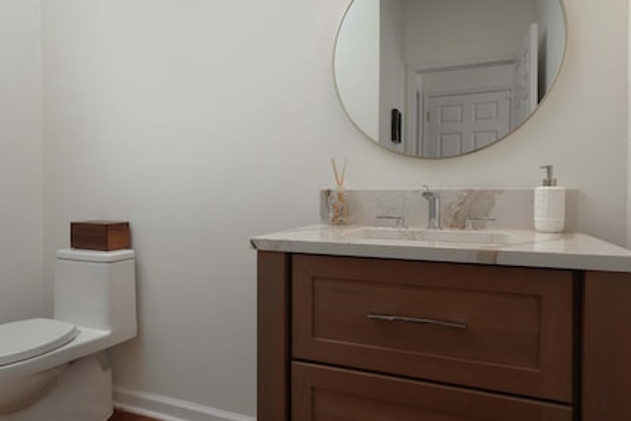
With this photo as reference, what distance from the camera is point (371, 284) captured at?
3.20ft

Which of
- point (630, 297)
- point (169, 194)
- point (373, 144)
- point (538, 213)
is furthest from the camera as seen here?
point (169, 194)

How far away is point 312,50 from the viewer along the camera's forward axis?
156 cm

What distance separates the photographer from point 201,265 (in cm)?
174

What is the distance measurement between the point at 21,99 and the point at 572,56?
2299 millimetres

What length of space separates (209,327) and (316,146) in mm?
864

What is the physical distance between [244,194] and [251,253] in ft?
0.77

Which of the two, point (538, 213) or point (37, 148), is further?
point (37, 148)

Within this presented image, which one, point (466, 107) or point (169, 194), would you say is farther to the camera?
point (169, 194)

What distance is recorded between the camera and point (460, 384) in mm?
917

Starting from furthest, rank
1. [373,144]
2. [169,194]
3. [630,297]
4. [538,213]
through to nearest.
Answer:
[169,194]
[373,144]
[538,213]
[630,297]

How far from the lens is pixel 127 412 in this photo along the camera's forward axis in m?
1.85

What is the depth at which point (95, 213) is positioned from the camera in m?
1.94

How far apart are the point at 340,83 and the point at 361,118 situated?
0.15 metres

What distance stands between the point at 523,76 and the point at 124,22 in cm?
164

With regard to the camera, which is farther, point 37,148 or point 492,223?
point 37,148

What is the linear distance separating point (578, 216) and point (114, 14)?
200cm

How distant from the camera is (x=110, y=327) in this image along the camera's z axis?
5.50 ft

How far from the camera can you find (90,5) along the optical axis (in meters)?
1.90

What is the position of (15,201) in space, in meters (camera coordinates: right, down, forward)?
(-1.46, -0.04, 1.94)

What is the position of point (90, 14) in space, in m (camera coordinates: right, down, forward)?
(-1.07, -0.93, 1.90)

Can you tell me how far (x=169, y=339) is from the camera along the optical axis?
5.93ft

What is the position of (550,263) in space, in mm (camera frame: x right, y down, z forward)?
(439, 100, 844)
